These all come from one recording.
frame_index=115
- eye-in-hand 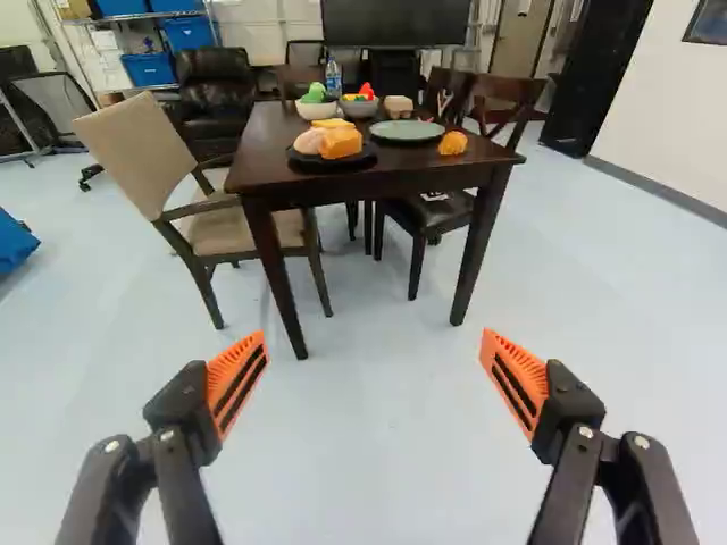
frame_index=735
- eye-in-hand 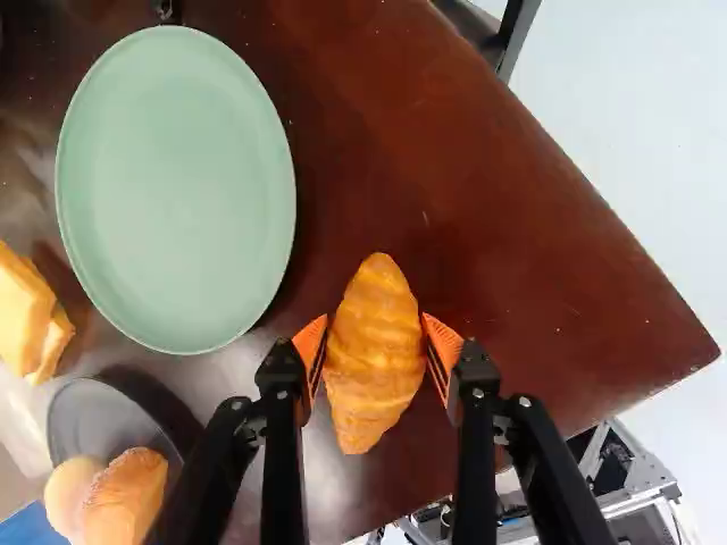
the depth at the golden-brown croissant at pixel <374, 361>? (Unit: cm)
16 cm
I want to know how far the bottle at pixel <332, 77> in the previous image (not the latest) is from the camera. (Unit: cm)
112 cm
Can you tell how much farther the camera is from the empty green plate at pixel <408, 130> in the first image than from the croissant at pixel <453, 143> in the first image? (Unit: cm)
20 cm
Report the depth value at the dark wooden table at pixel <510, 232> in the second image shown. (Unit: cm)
17 cm
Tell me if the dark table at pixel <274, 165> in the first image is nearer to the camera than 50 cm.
No
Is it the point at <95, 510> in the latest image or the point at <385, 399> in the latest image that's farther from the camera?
The point at <95, 510> in the latest image
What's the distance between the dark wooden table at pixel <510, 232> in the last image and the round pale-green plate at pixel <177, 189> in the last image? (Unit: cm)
26 cm
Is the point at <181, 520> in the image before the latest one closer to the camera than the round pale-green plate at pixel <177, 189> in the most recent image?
Yes
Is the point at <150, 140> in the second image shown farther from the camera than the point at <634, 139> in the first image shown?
No
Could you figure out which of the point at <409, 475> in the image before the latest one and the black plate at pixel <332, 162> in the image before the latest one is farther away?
The point at <409, 475> in the image before the latest one
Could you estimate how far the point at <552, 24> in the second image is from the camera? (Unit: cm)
72 cm
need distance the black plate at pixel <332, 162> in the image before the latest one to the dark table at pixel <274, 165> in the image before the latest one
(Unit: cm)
15 cm
